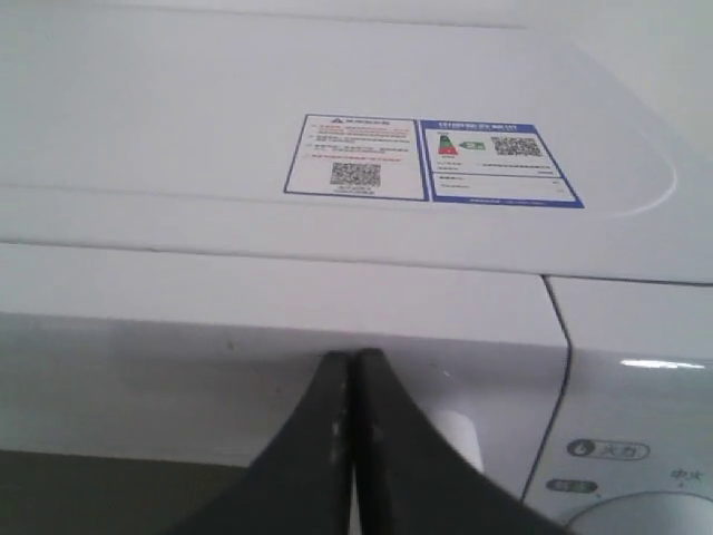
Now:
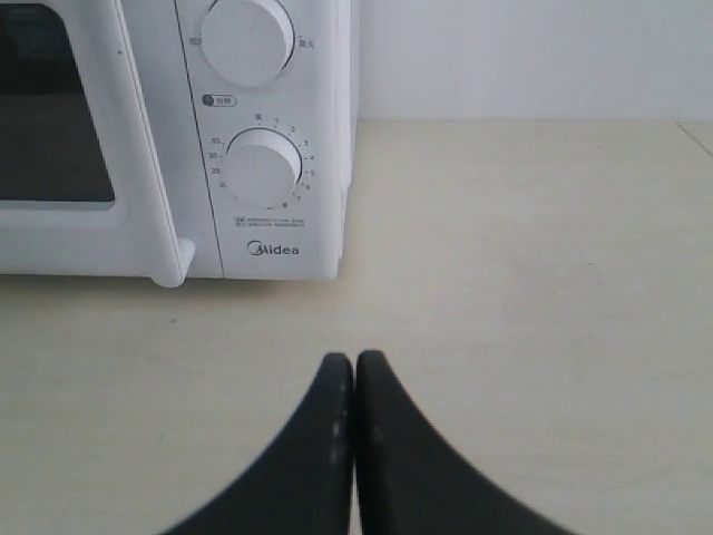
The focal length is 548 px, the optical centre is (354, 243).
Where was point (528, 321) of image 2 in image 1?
out of view
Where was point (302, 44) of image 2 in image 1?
out of view
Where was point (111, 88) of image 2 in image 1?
out of view
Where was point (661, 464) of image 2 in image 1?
out of view
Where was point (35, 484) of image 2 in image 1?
out of view
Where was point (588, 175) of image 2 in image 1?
out of view
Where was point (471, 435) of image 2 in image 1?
out of view
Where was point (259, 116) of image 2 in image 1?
out of view
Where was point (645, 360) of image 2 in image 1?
out of view
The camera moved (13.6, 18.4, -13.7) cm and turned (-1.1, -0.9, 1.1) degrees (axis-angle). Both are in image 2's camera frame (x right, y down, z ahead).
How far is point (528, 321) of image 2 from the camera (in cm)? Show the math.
Match in image 1: out of view, so can't triangulate
Depth: about 38.2 cm
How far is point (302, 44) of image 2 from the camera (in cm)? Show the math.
Match in image 1: out of view, so can't triangulate
Depth: about 28.8 cm
